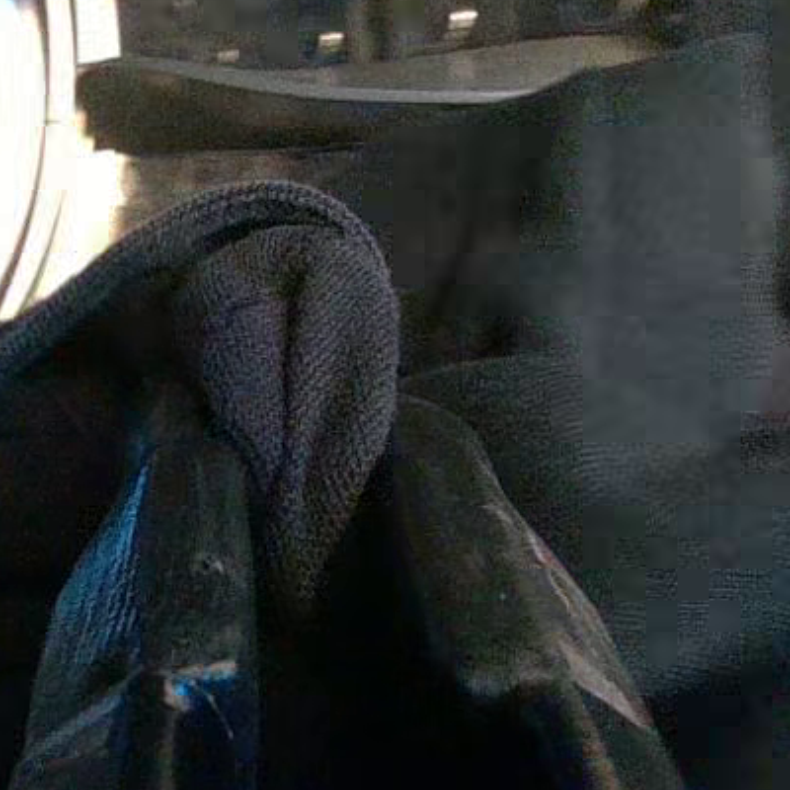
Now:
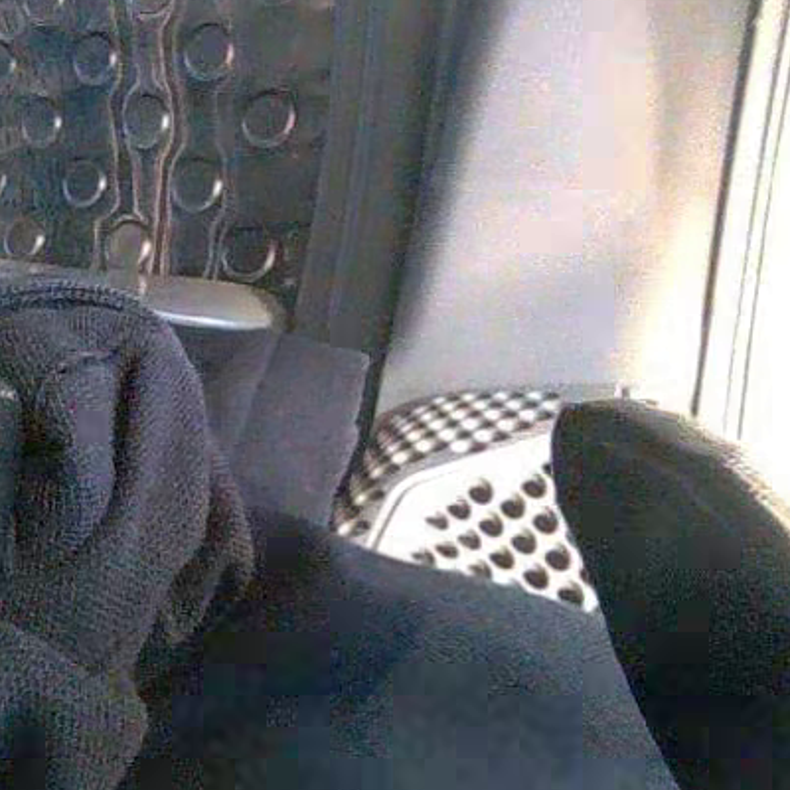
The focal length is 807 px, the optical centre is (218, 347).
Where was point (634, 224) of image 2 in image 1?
out of view
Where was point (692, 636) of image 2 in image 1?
on the gripper
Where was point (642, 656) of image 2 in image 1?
on the gripper
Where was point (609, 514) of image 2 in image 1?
on the gripper
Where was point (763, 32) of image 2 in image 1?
out of view
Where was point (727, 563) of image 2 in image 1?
on the gripper
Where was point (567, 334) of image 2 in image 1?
out of view
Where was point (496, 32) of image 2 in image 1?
out of view
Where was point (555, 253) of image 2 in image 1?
out of view
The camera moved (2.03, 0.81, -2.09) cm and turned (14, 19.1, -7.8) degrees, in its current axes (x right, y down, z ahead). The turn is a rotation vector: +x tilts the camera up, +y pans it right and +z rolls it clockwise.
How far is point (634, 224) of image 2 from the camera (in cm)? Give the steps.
In image 1: out of view, so can't triangulate
Estimated depth: about 16.3 cm
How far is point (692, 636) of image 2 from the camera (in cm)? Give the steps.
In image 1: it moves with the camera, so can't triangulate
Estimated depth: about 7.3 cm
